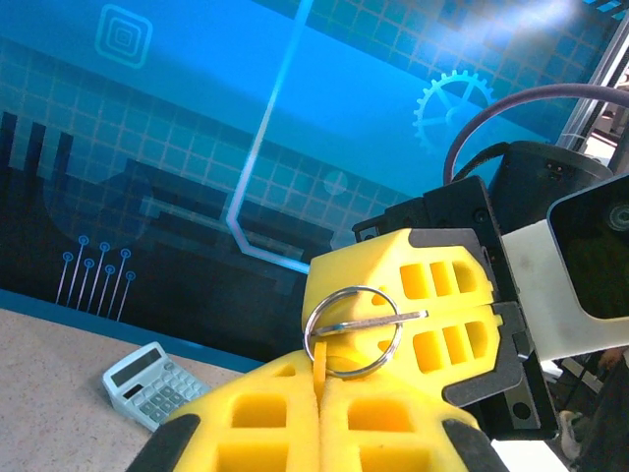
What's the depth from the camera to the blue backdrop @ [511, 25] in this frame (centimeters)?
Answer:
Its depth is about 63.4 cm.
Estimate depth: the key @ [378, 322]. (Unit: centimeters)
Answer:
The camera is 8.8 cm from the key @ [378, 322].
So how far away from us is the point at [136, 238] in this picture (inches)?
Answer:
Roughly 26.5 in from the viewpoint.
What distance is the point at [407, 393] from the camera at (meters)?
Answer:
The point at [407, 393] sits about 0.070 m away.
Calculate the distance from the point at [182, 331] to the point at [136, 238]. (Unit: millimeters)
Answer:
Just about 198 mm.
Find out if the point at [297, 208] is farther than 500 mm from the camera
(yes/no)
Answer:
yes
